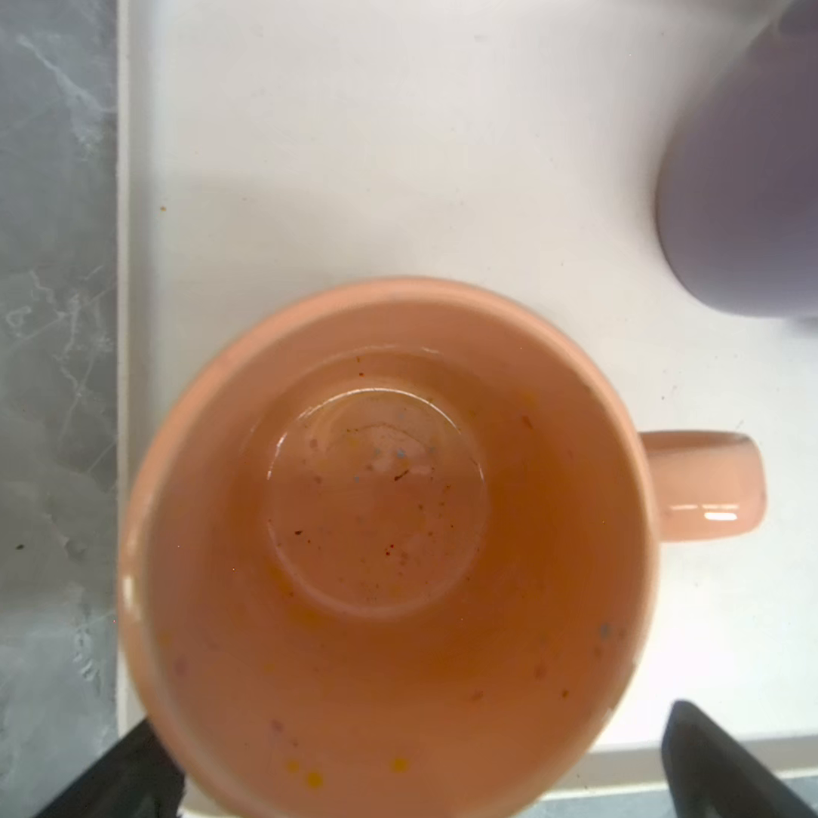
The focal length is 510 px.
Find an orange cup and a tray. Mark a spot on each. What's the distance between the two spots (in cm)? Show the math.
Orange cup: at (406, 507), depth: about 16.2 cm
Tray: at (350, 139), depth: about 17.2 cm
Gap across the image: about 11.6 cm
Depth gap = 17.2 - 16.2 = 1.0 cm
Total distance = sqrt(gap across the image^2 + depth gap^2) = sqrt(11.6^2 + 1.0^2) = 11.6 cm
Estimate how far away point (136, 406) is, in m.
0.16
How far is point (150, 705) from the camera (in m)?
0.07
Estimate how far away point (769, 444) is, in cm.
19.7
